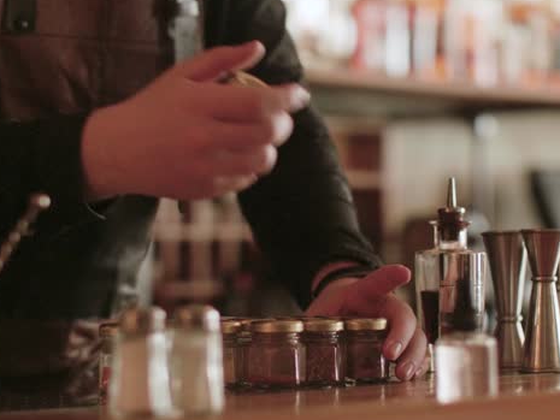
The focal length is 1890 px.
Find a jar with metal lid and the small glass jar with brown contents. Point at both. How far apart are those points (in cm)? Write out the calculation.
Jar with metal lid: pixel (140, 367), depth ≈ 127.6 cm
Small glass jar with brown contents: pixel (276, 354), depth ≈ 154.3 cm
Difference in the image plane ≈ 9.6 cm
Depth difference = 154.3 − 127.6 = 26.7 cm
Distance = √(difference in the image plane² + depth difference²) = √(9.6² + 26.7²) = 28.4 cm
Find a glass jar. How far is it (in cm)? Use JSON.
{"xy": [106, 353], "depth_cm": 155.6}
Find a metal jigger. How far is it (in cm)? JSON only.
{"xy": [544, 303], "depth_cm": 168.3}
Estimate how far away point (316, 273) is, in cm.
187.1
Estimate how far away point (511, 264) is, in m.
1.695
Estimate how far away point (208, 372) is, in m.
1.297
